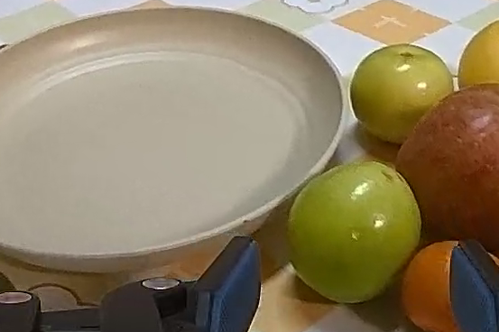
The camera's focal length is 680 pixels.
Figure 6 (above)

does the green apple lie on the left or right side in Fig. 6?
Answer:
right
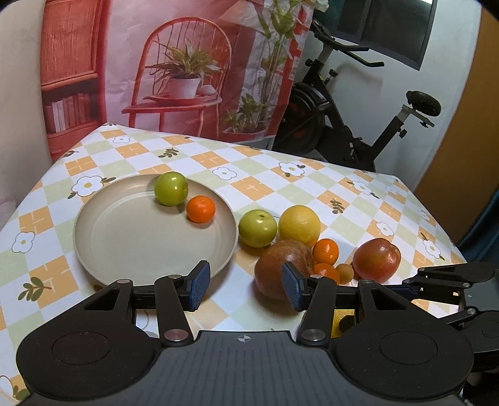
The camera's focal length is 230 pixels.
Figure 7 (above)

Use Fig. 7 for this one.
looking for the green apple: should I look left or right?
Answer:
left
